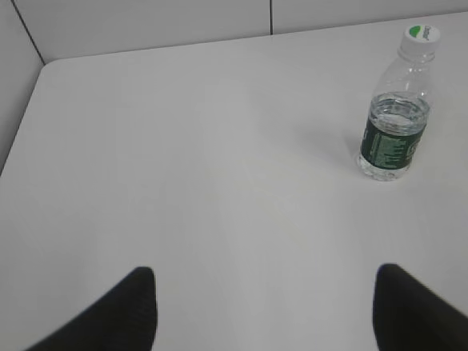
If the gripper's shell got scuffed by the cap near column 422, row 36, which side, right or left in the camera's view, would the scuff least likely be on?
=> Left
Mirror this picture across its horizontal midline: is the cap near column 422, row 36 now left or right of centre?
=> Right
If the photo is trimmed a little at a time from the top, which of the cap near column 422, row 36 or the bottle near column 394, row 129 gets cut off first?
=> The cap
